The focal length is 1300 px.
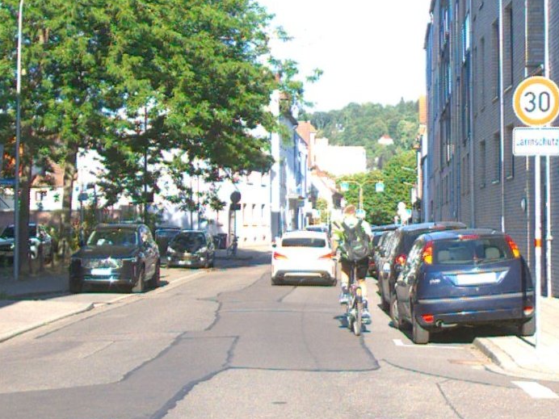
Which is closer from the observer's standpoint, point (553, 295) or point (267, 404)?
point (267, 404)

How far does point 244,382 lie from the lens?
1237 cm

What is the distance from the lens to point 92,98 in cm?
4451

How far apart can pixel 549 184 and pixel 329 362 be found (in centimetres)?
1313

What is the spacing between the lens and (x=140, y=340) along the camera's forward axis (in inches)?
713

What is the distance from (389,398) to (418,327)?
21.6ft

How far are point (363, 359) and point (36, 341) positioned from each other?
18.4 ft

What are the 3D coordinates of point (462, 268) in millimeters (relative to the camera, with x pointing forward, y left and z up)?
(17381, -2455, -757)

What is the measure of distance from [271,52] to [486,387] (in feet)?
139

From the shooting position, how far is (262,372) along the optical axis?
13.3 m

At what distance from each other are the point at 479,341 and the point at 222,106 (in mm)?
32967

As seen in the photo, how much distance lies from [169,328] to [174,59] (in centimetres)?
2168

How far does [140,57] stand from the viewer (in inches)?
1589

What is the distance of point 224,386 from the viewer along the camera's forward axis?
11984 millimetres

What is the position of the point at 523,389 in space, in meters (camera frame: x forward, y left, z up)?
(11.94, -2.25, -1.58)

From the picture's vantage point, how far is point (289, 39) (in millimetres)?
47858

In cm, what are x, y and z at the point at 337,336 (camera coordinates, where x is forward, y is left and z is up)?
(1805, -81, -167)

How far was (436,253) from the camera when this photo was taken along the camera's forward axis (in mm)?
16316

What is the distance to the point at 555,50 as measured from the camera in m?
25.8
